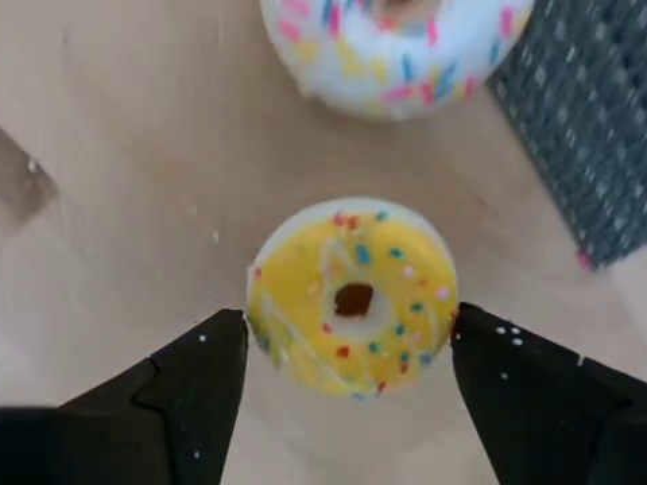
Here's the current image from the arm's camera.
**Question:** Compare the yellow sprinkled donut seen at column 353, row 297 with the spot at column 560, row 462: which one is closer to the camera? Tell me briefly.
**Answer:** Pretty sure it's the spot at column 560, row 462.

**Question:** Distance of the spot at column 628, row 42 from camera < 20 centimetres? True or false?
**Answer:** True

**Question:** Between the yellow sprinkled donut seen at column 353, row 297 and the white sprinkled donut seen at column 392, row 49, what's the distance, in cm? Tell me briefly.
**Answer:** Best guess: 5 centimetres.

**Question:** Checking: how far is the spot at column 442, row 96 from my camera right now, in cm? Tell me briefly.
**Answer:** Roughly 8 centimetres.

**Question:** What is the distance between the camera and the white sprinkled donut seen at column 392, row 49, in cm? Tell me briefly.
**Answer:** Close to 8 centimetres.

**Question:** Between the spot at column 442, row 96 and the spot at column 522, row 435, how far is it, in cm? Tell me briefly.
**Answer:** Close to 6 centimetres.

**Question:** How far is the spot at column 503, row 262 from where the picture was taken, in cm? Tell me briefly.
**Answer:** Depth: 11 centimetres.

**Question:** Under 4.3 centimetres from the camera, the spot at column 316, row 337? True or false?
**Answer:** False

